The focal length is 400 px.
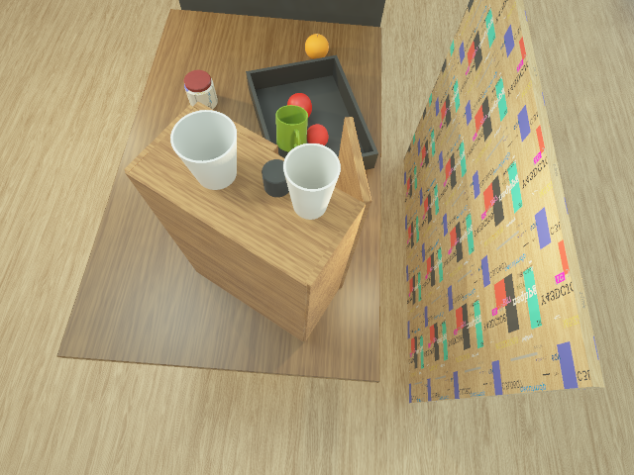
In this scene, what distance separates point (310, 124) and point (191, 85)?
373 mm

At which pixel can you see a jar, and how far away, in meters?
(200, 88), 1.178 meters

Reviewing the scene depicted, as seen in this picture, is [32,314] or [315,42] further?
[32,314]

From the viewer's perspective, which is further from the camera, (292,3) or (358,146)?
(292,3)

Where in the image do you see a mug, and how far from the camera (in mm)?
[288, 132], 1096 mm

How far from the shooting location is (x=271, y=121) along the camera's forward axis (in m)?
1.259

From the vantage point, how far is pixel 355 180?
65.5 cm

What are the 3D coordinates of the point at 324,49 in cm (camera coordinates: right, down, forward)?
(2.5, -62.9, 132.9)

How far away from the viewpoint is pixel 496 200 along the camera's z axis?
102.9 centimetres

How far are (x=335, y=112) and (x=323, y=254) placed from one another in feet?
2.728

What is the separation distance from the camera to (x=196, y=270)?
103.3 centimetres

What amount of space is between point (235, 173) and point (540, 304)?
0.649 meters

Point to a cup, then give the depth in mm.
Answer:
(311, 174), 582 mm

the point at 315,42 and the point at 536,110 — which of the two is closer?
the point at 536,110

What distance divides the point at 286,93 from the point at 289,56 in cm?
17.0

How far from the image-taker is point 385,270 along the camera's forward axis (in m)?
1.933

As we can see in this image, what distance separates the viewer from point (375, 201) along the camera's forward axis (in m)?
1.160

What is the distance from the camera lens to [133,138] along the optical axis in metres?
1.215

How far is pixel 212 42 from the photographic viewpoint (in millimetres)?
1393

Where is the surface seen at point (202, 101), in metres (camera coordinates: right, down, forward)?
(-0.351, -0.418, 1.217)
